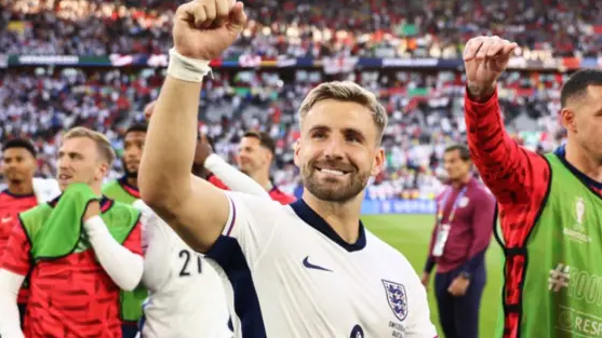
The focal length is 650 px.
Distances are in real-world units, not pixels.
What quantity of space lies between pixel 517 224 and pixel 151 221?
1.96m

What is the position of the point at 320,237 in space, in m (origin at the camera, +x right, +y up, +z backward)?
(0.06, -0.20, -1.86)

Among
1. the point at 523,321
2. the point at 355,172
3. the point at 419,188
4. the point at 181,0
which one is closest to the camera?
the point at 355,172

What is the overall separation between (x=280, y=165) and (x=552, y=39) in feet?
53.4

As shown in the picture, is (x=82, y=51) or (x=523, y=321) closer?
(x=523, y=321)

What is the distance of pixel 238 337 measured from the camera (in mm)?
1825

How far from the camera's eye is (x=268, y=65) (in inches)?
1222

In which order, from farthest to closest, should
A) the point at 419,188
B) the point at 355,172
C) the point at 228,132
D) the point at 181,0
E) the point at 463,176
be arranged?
the point at 181,0
the point at 228,132
the point at 419,188
the point at 463,176
the point at 355,172

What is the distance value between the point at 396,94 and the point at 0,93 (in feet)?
60.8

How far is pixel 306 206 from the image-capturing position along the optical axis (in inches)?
75.7

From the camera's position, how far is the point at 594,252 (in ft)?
8.61

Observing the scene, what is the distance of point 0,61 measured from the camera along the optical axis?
98.9 ft

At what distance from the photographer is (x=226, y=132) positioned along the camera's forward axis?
2916 centimetres

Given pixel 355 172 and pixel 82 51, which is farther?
pixel 82 51

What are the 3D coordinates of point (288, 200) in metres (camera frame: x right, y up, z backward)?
(-0.10, -0.25, -5.08)

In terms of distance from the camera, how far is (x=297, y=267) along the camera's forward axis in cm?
178

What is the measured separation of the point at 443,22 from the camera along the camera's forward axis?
3371 centimetres

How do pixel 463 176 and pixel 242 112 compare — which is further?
pixel 242 112

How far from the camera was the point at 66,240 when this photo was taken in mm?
3070

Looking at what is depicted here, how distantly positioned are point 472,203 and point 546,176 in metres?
3.04

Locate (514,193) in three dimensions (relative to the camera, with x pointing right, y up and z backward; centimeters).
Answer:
(86, -10, -259)

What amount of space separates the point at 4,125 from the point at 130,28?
27.2 ft

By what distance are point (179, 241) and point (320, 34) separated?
30200mm
